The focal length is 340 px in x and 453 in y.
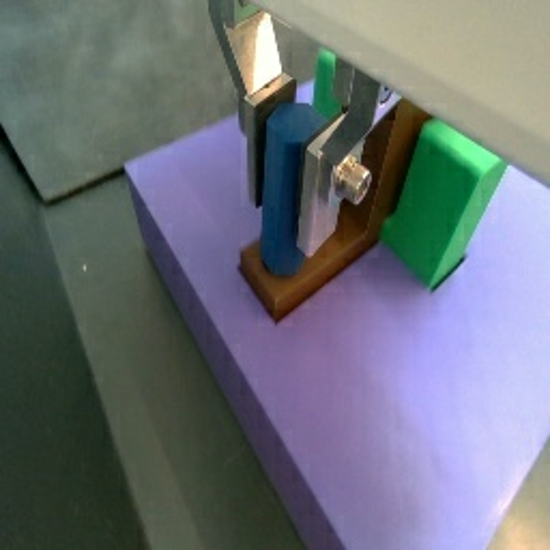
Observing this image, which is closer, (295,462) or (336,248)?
(295,462)

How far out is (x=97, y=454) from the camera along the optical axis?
0.161 meters

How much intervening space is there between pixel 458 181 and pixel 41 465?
18.6 centimetres

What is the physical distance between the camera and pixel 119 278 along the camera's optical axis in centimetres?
23.9

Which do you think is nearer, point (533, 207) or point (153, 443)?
point (153, 443)

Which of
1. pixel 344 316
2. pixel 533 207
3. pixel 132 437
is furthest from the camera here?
pixel 533 207

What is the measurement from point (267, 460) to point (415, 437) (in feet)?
0.221

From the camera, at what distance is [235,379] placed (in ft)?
0.522

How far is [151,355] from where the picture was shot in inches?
8.20

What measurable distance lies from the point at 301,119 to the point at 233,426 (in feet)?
0.417

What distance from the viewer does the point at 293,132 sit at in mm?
124

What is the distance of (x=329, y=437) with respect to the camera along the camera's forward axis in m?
0.132

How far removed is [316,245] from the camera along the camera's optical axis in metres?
0.138

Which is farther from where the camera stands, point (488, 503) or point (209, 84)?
point (209, 84)

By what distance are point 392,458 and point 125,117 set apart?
0.286 m

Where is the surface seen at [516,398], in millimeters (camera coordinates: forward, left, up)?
(143, -107, -39)

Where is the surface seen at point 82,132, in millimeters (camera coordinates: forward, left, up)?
(279, 155, 91)

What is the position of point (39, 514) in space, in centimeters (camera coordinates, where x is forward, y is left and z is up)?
(11.0, 7.6, -5.9)

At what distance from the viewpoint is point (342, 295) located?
16.8cm

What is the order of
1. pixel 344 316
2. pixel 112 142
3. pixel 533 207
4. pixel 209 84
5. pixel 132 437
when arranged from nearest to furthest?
pixel 344 316, pixel 132 437, pixel 533 207, pixel 112 142, pixel 209 84

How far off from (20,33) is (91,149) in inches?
3.03

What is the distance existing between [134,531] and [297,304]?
11.1 centimetres

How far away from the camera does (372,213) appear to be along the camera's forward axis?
16.8 cm
